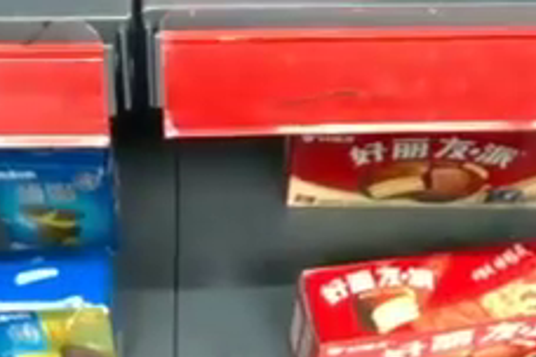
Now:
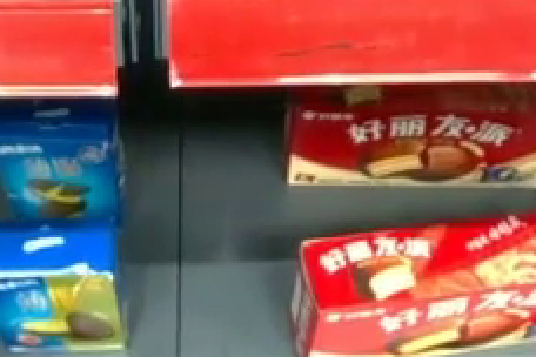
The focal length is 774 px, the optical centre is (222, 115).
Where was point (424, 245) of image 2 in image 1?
[428, 275]
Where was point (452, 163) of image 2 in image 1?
[456, 184]
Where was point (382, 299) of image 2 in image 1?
[384, 332]
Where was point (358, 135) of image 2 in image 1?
[359, 157]
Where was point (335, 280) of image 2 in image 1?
[336, 312]
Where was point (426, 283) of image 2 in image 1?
[430, 315]
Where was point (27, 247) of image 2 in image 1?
[19, 280]
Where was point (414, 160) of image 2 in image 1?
[417, 182]
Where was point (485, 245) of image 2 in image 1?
[491, 275]
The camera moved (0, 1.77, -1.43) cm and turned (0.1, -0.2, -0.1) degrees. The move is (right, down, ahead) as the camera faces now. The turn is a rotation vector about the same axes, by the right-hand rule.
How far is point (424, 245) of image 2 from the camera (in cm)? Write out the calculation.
Same point in image 1: (428, 275)
Lens distortion: small
With the camera's turn undone = (428, 275) rotated by (-0.1, 0.2, 0.1) degrees = (431, 277)
Disparity in y = 277 - 245 = 32 px
Pixels from centre = 277 - 115 = 162 px
Depth = (focal length * move down - pixels from centre * move ahead) / disparity = (774 * 1.77 - 162 * (-1.43)) / 32 = (1369.98 - (-231.66)) / 32 = 1601.64 / 32 = 50.1 cm
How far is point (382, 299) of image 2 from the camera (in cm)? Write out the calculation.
Same point in image 1: (384, 332)
Lens distortion: small
With the camera's turn undone = (384, 332) rotated by (-0.1, 0.2, 0.1) degrees = (387, 334)
Disparity in y = 334 - 299 = 35 px
Pixels from centre = 334 - 115 = 219 px
Depth = (focal length * move down - pixels from centre * move ahead) / disparity = (774 * 1.77 - 219 * (-1.43)) / 35 = (1369.98 - (-313.17)) / 35 = 1683.15 / 35 = 48.1 cm
